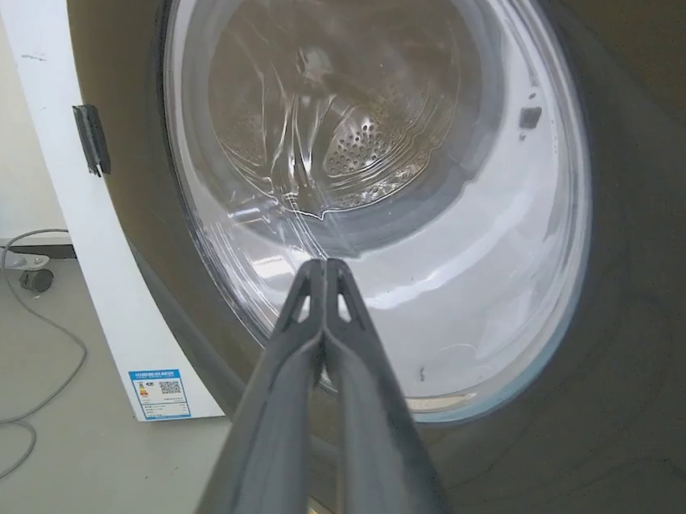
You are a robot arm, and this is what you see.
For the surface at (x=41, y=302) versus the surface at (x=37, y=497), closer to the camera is the surface at (x=37, y=497).
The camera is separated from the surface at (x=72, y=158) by 0.370 m.
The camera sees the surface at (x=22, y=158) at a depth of 0.842 m.
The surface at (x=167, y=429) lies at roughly 0.619 m from the camera.
